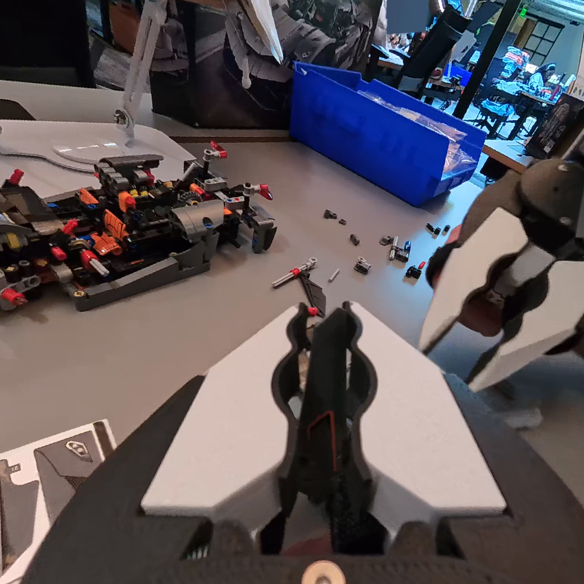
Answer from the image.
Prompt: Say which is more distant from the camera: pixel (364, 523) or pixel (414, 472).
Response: Given pixel (364, 523) and pixel (414, 472), the farther one from the lens is pixel (364, 523).

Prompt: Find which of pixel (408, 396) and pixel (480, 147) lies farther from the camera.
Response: Of pixel (408, 396) and pixel (480, 147), the one farther from the camera is pixel (480, 147).

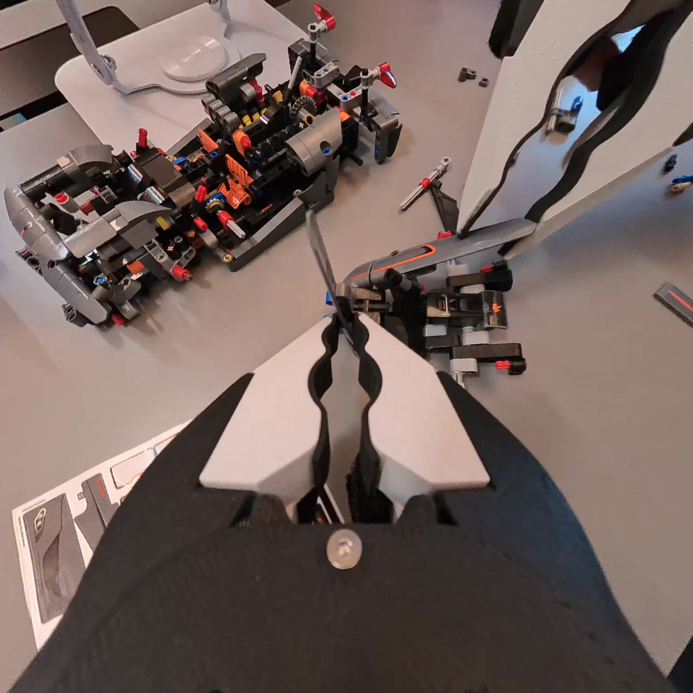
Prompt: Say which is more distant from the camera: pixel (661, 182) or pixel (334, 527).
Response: Given pixel (661, 182) and pixel (334, 527), the farther one from the lens is pixel (661, 182).

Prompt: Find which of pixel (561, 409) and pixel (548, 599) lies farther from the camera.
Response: Of pixel (561, 409) and pixel (548, 599), the one farther from the camera is pixel (561, 409).

